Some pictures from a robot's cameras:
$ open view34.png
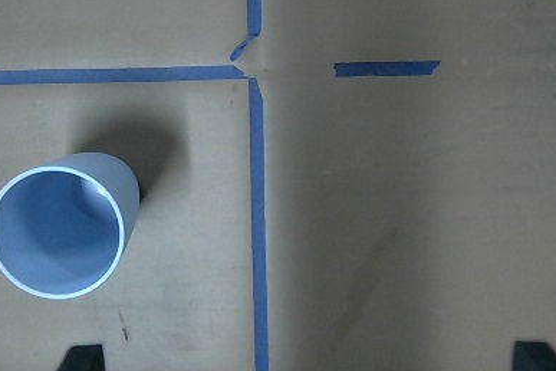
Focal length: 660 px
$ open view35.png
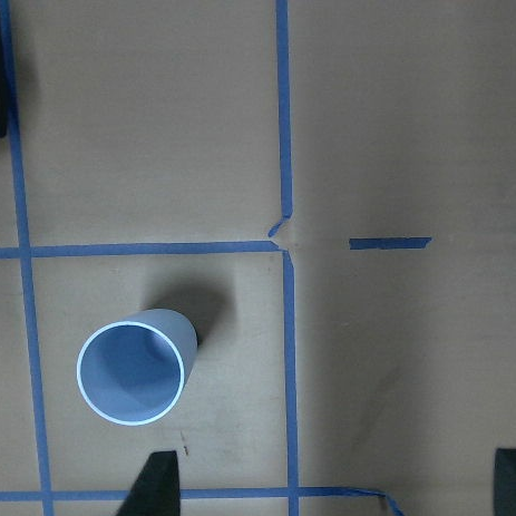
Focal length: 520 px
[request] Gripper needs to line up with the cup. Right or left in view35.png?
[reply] left
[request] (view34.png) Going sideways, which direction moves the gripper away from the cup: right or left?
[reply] right
